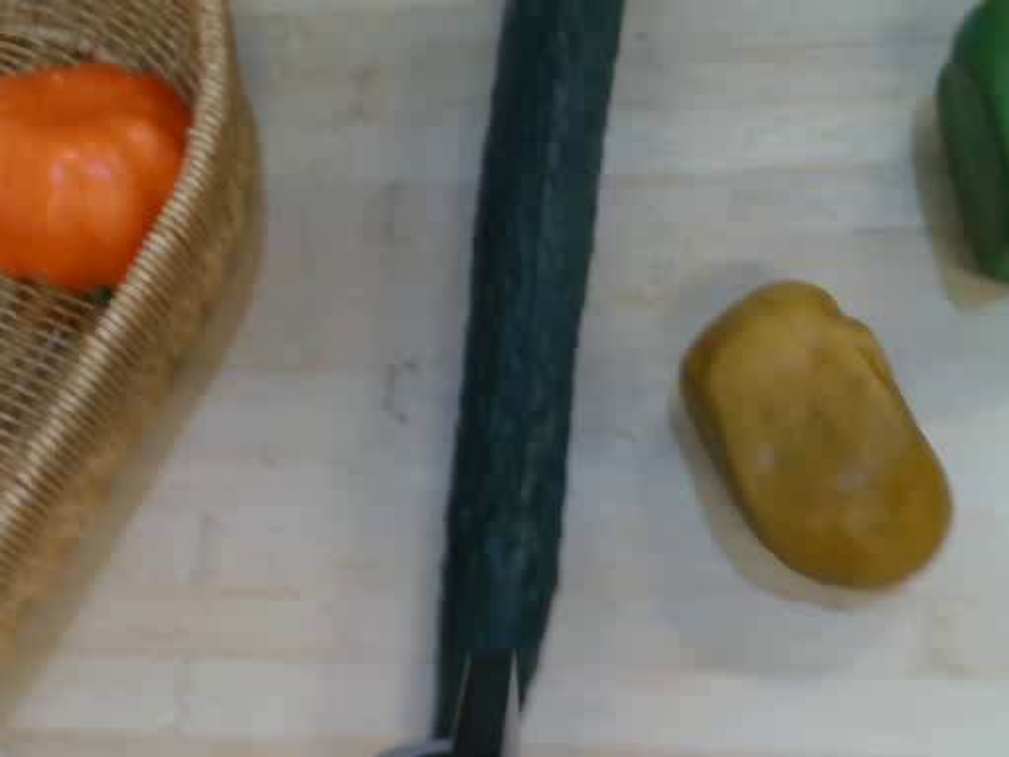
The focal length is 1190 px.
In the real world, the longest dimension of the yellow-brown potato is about 9.1 cm.
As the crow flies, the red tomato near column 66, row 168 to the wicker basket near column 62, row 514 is 10.3 cm.
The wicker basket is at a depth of 36.2 cm.
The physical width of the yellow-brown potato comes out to 5.4 cm.
